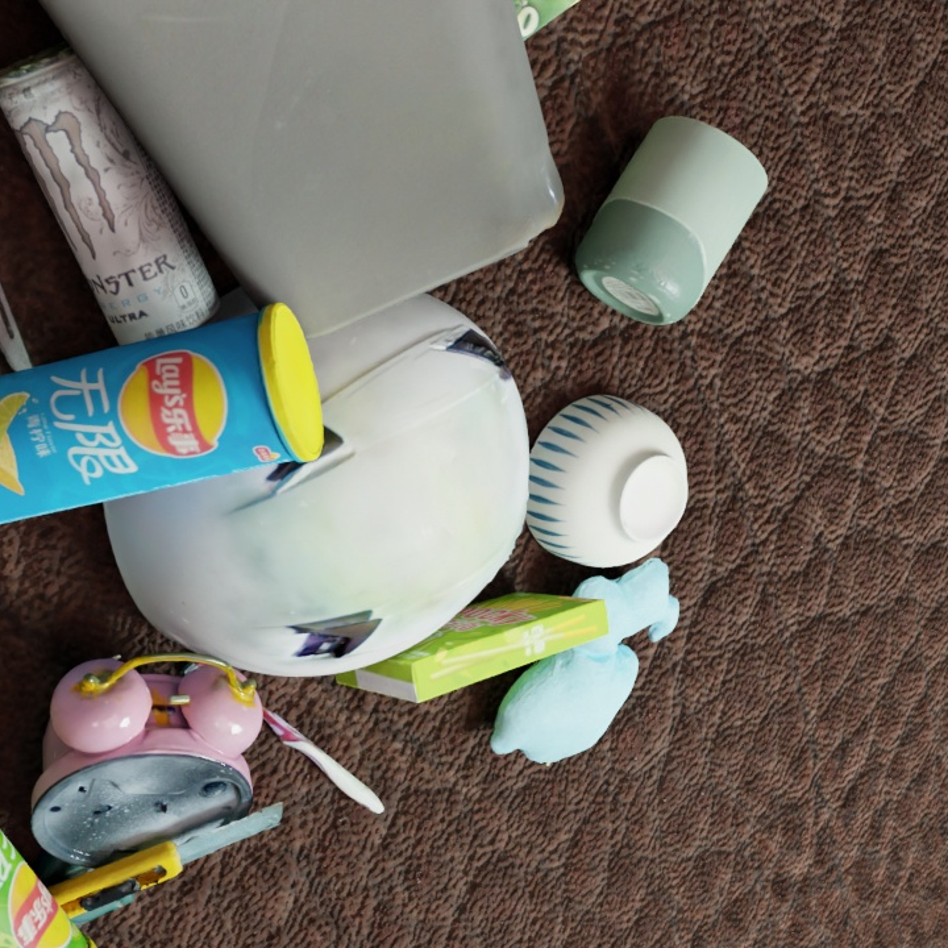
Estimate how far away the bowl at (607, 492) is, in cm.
80.3
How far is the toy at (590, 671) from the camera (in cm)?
83.9
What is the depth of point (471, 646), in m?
0.74
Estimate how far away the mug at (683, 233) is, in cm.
77.0
